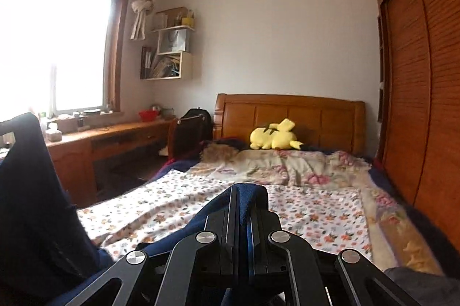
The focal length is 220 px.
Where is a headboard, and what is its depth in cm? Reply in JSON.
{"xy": [326, 122], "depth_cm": 199.6}
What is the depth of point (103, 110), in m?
1.923
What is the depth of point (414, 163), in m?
0.981
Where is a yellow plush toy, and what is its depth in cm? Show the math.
Location: (278, 136)
Edge pixels: (250, 134), (294, 134)
Apparent span = 294 - 250 = 44 px
Physical span: about 38.8 cm
Depth = focal length * physical span / apparent span = 220 * 38.8 / 44 = 194.0 cm
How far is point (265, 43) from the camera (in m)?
2.163
